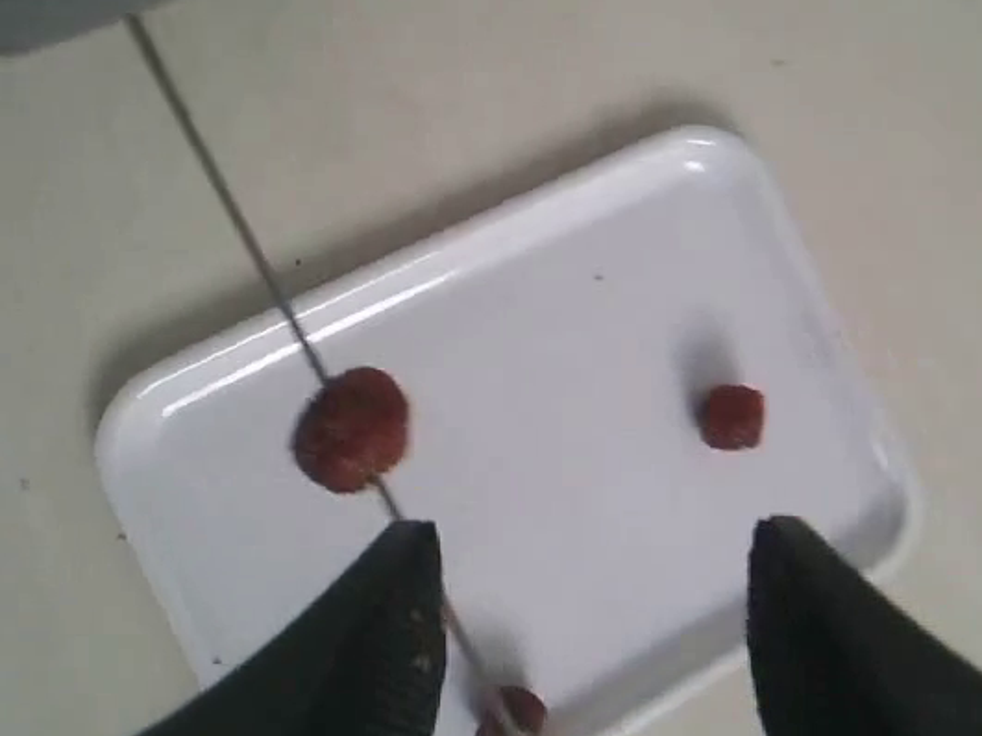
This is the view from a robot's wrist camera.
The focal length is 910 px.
(1) Distance of the tray at (592, 294) from the gripper fingertips, in millimetres?
Solution: 232 millimeters
